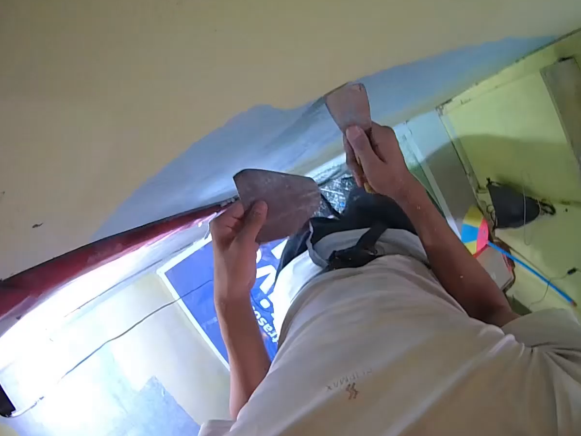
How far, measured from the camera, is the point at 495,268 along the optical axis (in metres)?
1.681

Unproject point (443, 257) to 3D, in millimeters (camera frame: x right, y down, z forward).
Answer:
(211, 52, 372)

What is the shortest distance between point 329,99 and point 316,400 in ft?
0.988

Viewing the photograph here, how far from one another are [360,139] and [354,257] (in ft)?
0.569

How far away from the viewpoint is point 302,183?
14.92 inches

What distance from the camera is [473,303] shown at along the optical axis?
356 millimetres

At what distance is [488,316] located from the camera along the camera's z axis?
34.9 centimetres

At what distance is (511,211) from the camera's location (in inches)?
50.18

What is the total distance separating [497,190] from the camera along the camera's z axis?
1.430 metres

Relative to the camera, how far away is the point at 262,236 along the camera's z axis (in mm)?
394

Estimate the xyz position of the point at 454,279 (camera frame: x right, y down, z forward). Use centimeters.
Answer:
(22.8, 8.4, 36.6)

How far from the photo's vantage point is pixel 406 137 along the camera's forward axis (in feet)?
6.239

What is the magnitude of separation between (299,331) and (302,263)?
8.20 inches

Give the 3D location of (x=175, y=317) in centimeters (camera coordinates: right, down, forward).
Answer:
(-89.4, 73.2, 206.8)

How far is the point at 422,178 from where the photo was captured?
1907 mm
